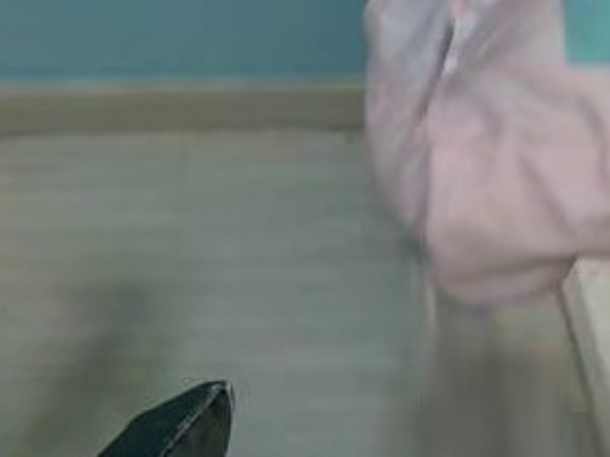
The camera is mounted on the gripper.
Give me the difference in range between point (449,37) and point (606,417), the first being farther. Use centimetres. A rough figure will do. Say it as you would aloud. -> Nine centimetres
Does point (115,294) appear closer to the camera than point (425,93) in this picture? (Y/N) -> N
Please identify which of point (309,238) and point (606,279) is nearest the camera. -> Point (606,279)
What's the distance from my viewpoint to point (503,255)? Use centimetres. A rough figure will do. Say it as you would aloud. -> Thirty-five centimetres
